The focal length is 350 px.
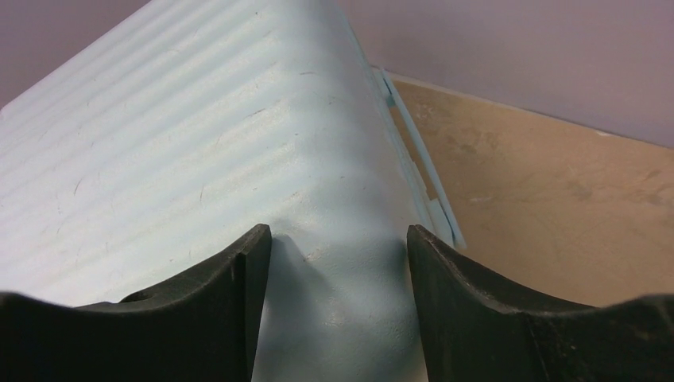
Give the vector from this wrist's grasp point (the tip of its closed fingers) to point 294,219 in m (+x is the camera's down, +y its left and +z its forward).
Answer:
(-0.005, 0.020, 0.006)

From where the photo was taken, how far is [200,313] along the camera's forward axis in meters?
0.067

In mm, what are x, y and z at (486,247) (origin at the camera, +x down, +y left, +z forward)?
(51, -142, 344)

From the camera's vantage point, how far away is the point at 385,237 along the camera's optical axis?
14.5 cm

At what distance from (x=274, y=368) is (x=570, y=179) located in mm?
335

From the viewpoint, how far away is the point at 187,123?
0.221 metres

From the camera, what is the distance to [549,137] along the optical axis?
1.195 feet

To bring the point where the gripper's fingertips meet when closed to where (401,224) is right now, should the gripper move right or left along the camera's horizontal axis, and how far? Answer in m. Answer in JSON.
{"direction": "right", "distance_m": 0.028}

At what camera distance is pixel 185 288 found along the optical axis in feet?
0.262

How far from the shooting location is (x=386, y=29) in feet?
1.494

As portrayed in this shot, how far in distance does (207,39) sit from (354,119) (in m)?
0.150

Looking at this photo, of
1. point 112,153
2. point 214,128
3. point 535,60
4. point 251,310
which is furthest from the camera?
point 535,60

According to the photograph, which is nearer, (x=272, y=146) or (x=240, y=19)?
(x=272, y=146)

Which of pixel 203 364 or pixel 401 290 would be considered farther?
pixel 401 290

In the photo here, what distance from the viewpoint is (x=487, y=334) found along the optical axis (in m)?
0.062

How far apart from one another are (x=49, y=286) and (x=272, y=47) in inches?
8.10

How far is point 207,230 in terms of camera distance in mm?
176

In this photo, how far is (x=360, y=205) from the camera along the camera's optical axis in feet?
0.495

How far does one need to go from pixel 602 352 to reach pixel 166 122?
0.251 meters

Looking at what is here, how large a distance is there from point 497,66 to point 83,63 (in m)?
0.425

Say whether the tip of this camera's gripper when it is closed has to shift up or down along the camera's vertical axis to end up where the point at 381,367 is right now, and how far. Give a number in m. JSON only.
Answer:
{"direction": "down", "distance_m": 0.047}

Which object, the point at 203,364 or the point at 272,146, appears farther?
the point at 272,146

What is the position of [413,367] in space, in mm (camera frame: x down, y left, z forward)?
(62, -26, 125)

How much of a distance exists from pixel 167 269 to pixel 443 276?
0.145 metres

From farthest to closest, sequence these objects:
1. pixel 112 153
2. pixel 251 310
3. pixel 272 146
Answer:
pixel 112 153 → pixel 272 146 → pixel 251 310

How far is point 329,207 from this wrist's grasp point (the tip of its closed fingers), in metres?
0.012

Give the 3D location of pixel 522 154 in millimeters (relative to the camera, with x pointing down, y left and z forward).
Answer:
(-45, -192, 368)
